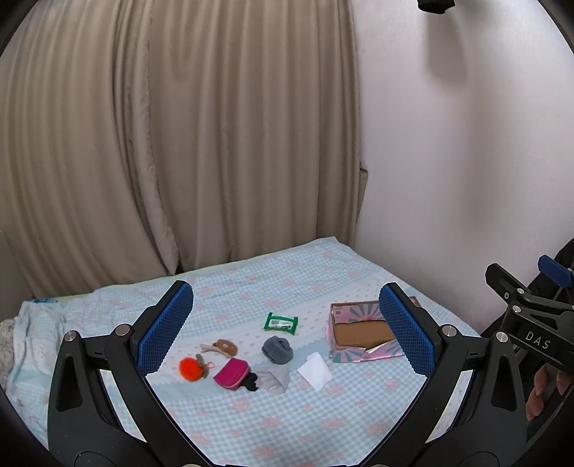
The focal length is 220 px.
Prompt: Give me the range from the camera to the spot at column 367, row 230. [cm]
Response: 116.4 cm.

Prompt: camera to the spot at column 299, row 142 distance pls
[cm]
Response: 101.9 cm.

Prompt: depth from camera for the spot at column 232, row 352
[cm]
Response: 58.1 cm.

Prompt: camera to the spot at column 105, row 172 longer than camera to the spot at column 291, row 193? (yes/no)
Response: No.

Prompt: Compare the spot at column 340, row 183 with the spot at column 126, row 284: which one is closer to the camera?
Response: The spot at column 126, row 284.

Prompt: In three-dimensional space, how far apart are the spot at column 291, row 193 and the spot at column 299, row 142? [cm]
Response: 25.4 cm.

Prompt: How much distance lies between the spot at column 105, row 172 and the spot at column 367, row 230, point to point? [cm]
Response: 132.9 cm.

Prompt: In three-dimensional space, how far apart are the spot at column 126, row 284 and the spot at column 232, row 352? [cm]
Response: 66.6 cm.

